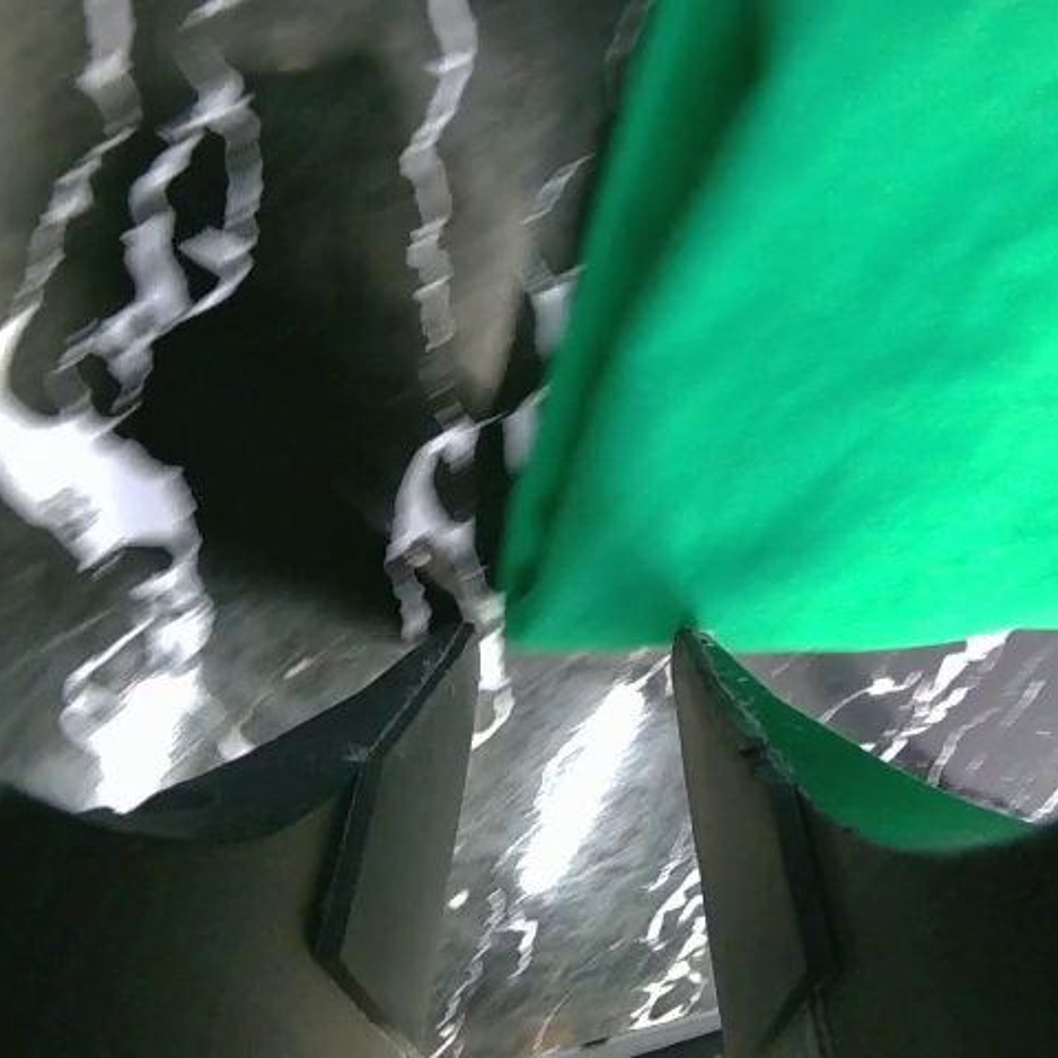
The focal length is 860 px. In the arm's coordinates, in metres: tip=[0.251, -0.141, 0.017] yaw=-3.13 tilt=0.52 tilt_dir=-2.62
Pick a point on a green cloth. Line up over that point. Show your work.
Green cloth: pixel (918, 369)
Where the gripper would land: (567, 645)
Error right in the picture ≈ 0.060 m
Error up in the picture ≈ 0.044 m
Picture right, in the arm's axes = (cos(yaw), sin(yaw)) = (cos(-3.13), sin(-3.13)) = (-1.000, -0.012)
Picture up, in the arm's axes = (-sin(yaw), cos(yaw)) = (0.012, -1.000)
Move = error right · picture right + error up · picture up = 0.060 · (-1.000, -0.012) + 0.044 · (0.012, -1.000) = (-0.059, -0.045) m
New position = tip + move = (0.251, -0.141) + (-0.059, -0.045) = (0.192, -0.186) m
Distance to move = √((-0.059)² + (-0.045)²) = 0.074 m
Lined up to begin with (within 0.02 m)? 0.074 ≥ 0.02, so no
